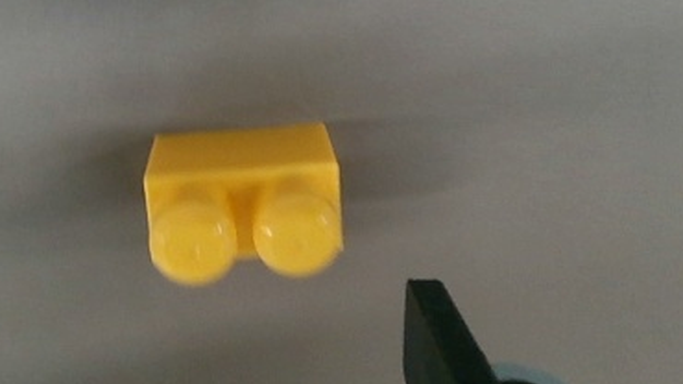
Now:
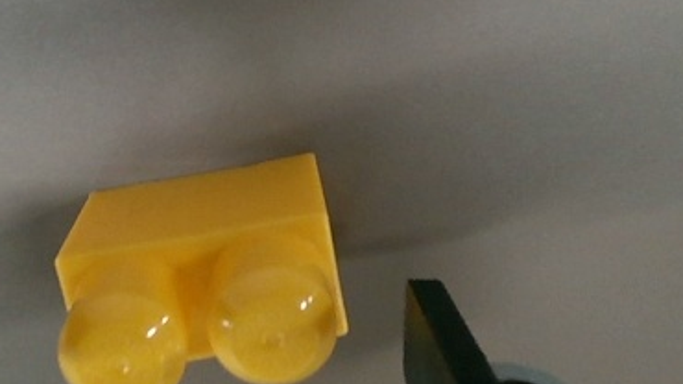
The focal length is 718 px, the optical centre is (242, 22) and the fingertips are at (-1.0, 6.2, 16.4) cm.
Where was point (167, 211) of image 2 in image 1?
[219, 153]
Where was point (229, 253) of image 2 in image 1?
[267, 185]
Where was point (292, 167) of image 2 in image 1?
[310, 132]
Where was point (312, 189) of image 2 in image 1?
[325, 148]
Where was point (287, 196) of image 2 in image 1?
[307, 150]
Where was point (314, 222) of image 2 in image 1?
[328, 170]
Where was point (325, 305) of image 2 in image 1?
[335, 227]
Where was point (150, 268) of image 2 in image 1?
[211, 190]
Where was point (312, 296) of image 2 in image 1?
[327, 219]
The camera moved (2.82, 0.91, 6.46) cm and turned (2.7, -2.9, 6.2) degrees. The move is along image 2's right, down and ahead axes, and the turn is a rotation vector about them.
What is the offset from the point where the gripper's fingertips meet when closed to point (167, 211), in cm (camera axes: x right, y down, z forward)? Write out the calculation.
Same point in image 1: (219, 153)
Lens distortion: small
Corrected for the turn = (219, 153) rotated by (-2.7, 2.9, -6.2) degrees = (272, 188)
Shift in x = 272 − 167 = 105 px
Pixels from centre = 272 − 242 = 30 px
Depth = (focal length × move right − pixels from centre × move ahead) ÷ shift = (718 × 2.82 − 30 × 6.46) ÷ 105 = (2024.76 − 193.8) ÷ 105 = 1830.96 ÷ 105 = 17.4 cm
Right of the camera = (x − centre x) × depth ÷ focal length = (167 − 242) × 17.4 ÷ 718 = -1.8 cm
Down from the camera = (y − centre y) × depth ÷ focal length = (211 − 22) × 17.4 ÷ 718 = 4.6 cm
From the fingertips = (right, down, depth) − fingertips = (-1.8, 4.6, 17.4) − (-1.0, 6.2, 16.4) = (-0.8, -1.6, 1.0) cm
Between the fingers? maybe
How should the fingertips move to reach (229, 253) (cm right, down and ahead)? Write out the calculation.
Same point in image 1: (267, 185)
Lens distortion: small
Corrected for the turn = (267, 185) rotated by (-2.7, 2.9, -6.2) degrees = (324, 216)
Shift in x = 324 − 229 = 95 px
Pixels from centre = 324 − 242 = 82 px
Depth = (focal length × move right − pixels from centre × move ahead) ÷ shift = (718 × 2.82 − 82 × 6.46) ÷ 95 = (2024.76 − 529.72) ÷ 95 = 1495.04 ÷ 95 = 15.7 cm
Right of the camera = (x − centre x) × depth ÷ focal length = (229 − 242) × 15.7 ÷ 718 = -0.3 cm
Down from the camera = (y − centre y) × depth ÷ focal length = (253 − 22) × 15.7 ÷ 718 = 5.1 cm
From the fingertips = (right, down, depth) − fingertips = (-0.3, 5.1, 15.7) − (-1.0, 6.2, 16.4) = (0.7, -1.1, -0.7) cm
Between the fingers? maybe
